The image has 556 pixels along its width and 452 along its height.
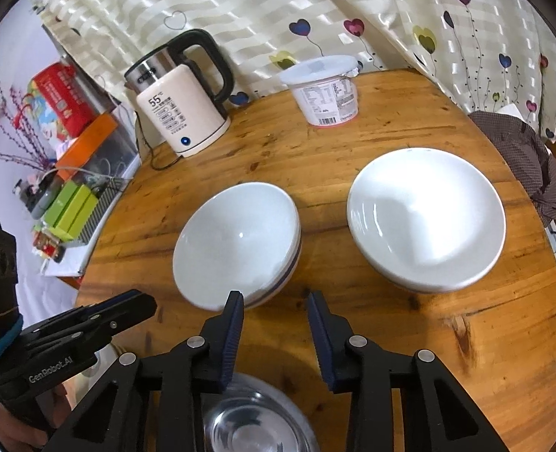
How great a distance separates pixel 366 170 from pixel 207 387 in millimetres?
161

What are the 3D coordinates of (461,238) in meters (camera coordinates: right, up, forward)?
(0.137, -0.008, 0.133)

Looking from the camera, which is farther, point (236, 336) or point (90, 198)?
point (90, 198)

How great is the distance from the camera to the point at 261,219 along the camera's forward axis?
0.194m

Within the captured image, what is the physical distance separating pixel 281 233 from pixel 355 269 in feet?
0.223

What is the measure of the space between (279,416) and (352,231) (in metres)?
0.140

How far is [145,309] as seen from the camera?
13.9cm

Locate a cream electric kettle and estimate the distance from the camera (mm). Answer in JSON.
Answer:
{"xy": [184, 110], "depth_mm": 374}

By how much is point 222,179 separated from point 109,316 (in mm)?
259

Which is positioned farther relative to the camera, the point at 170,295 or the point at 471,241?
the point at 170,295

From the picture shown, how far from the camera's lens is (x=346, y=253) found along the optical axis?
0.193 meters

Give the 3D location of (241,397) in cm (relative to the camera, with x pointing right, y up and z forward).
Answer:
(-2.6, -12.5, 13.4)

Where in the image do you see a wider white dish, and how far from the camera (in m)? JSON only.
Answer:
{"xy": [424, 219], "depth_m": 0.155}

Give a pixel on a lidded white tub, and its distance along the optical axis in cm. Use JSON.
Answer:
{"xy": [326, 95], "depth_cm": 26.8}

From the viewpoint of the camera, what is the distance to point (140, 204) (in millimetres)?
422

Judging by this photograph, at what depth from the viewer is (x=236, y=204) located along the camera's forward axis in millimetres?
201

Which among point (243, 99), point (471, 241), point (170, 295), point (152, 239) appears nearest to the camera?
point (471, 241)

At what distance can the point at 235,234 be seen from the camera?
0.204 meters

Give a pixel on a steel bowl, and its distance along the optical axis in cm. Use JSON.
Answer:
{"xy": [255, 433], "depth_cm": 12.4}

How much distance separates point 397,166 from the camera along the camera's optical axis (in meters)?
0.153

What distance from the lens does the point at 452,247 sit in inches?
5.36
